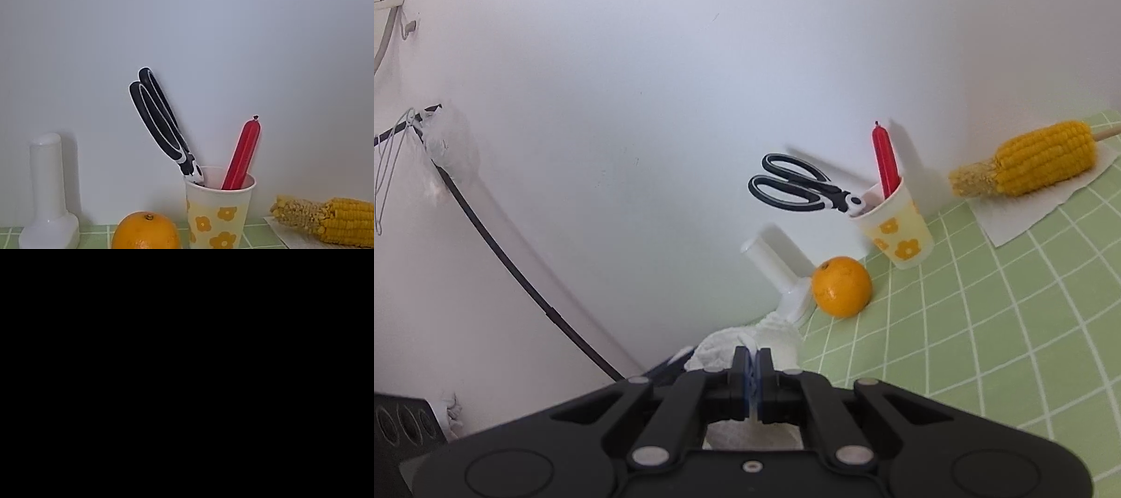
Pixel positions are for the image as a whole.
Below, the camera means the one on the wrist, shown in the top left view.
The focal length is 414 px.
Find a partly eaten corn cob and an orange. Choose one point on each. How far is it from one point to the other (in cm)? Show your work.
Partly eaten corn cob: at (351, 221), depth ≈ 47.9 cm
Orange: at (146, 243), depth ≈ 38.9 cm
Gap across the image ≈ 23.3 cm
Depth gap = 47.9 - 38.9 = 9.0 cm
Distance = sqrt(gap across the image^2 + depth gap^2) = sqrt(23.3^2 + 9.0^2) = 25.0 cm
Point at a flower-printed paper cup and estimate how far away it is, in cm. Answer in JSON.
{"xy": [219, 211], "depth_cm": 45.1}
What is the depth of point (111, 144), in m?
0.471
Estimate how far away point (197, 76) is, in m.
0.471
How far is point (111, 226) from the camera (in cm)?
50.1
